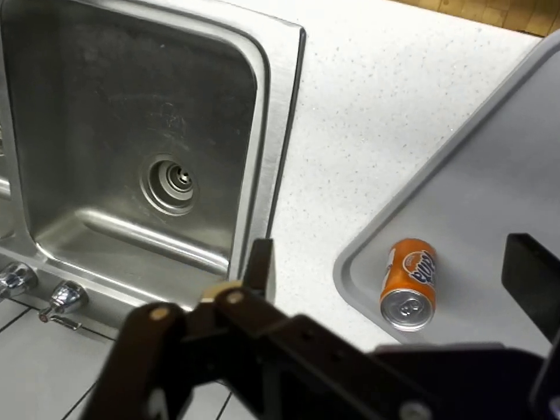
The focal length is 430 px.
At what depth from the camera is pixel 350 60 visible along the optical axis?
1.481ft

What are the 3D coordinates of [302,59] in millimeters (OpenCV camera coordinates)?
(25, -163, 464)

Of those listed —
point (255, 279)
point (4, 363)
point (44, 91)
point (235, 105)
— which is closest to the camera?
point (255, 279)

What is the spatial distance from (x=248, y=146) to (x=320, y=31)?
0.517ft

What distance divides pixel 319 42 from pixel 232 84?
122 millimetres

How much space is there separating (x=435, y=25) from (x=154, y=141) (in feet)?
1.297

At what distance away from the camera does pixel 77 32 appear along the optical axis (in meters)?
0.574

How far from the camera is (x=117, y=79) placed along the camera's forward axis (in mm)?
585

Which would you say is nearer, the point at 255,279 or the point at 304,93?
the point at 255,279

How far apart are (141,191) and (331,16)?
1.277ft

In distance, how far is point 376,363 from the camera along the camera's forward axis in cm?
8.2

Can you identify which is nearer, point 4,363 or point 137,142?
point 137,142

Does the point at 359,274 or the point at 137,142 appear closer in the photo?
the point at 359,274

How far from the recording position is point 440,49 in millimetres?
419

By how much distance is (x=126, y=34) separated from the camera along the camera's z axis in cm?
54.5

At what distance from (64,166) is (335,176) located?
44.4cm

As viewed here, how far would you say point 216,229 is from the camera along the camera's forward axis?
2.100ft

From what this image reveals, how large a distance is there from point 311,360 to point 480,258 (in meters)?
0.471

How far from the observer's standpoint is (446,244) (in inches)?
19.73

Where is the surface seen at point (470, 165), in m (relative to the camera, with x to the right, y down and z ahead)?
(0.209, -0.048, 0.457)

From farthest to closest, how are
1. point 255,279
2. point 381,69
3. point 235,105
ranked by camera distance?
point 235,105
point 381,69
point 255,279

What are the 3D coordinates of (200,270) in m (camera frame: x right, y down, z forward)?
(-0.125, 0.097, 0.688)

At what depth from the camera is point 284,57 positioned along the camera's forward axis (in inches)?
18.01
